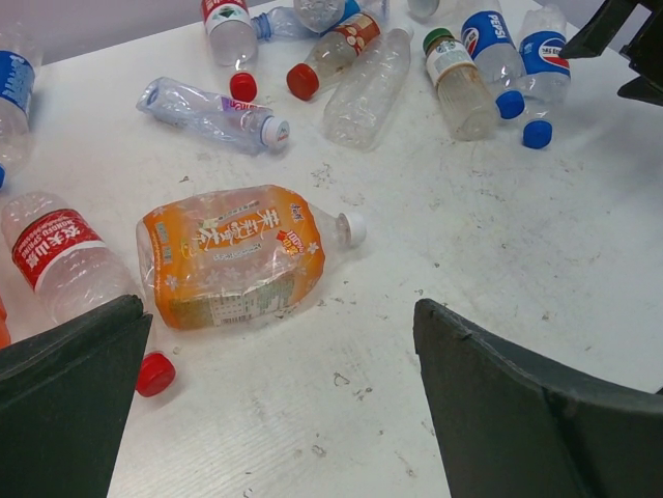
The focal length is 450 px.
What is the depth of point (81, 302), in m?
0.36
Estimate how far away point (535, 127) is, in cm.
52.0
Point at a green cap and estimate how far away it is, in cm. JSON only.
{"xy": [439, 33], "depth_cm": 58.3}
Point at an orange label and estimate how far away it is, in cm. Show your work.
Location: (238, 256)
Edges: (153, 268), (320, 242)
Span in the image = sqrt((320 - 153)**2 + (268 - 242)**2) = 169 px
True span ~ 13.6 cm
Distance = focal length * true span / span in the image = 450 * 13.6 / 169 = 36.2 cm
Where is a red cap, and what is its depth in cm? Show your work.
Location: (303, 80)
Edges: (290, 69), (314, 93)
Span in the image = sqrt((314 - 290)**2 + (93 - 69)**2) = 34 px
True span ~ 4.0 cm
Distance = focal length * true span / span in the image = 450 * 4.0 / 34 = 52.9 cm
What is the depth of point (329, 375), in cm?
37.9
